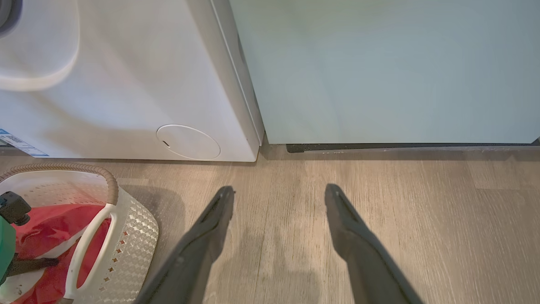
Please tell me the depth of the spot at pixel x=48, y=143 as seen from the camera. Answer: 47.7 centimeters, roughly.
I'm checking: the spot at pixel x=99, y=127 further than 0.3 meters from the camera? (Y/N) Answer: Y
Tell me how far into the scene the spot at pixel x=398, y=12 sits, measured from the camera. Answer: It's about 18.6 centimeters away.
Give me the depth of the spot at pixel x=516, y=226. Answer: Estimated at 32.1 centimeters.
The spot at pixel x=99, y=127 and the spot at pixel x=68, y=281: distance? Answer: Somewhere around 25.5 centimeters.
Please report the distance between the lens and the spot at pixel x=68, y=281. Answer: 23.2 centimeters or so.
